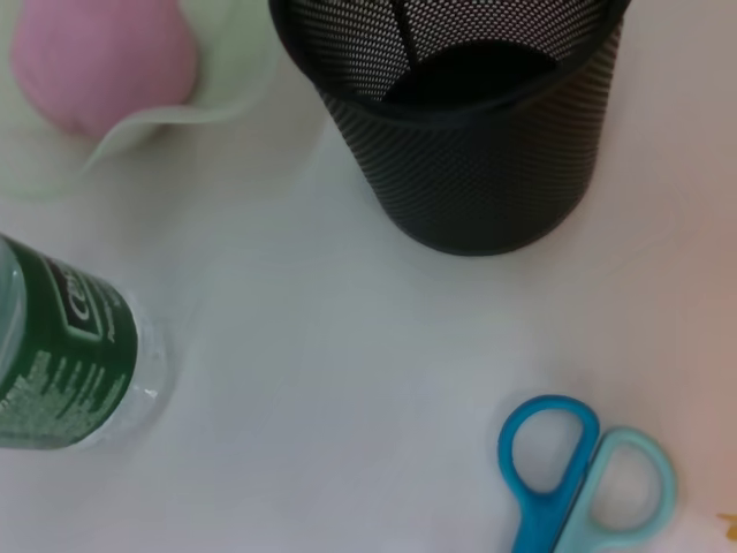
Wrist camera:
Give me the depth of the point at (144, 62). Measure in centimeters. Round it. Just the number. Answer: 25
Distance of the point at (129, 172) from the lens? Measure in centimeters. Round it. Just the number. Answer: 28
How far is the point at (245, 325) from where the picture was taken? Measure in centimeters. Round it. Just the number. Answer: 25
